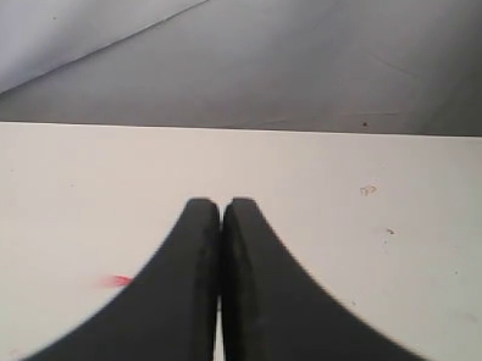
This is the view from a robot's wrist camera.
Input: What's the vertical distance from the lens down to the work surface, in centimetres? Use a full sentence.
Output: The camera is 30.1 cm above the work surface.
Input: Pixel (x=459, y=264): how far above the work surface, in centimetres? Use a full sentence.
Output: Relative to the work surface, the height of pixel (x=459, y=264) is 0.0 cm.
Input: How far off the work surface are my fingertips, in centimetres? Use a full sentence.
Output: The tool tip's height over the work surface is 22.5 cm.
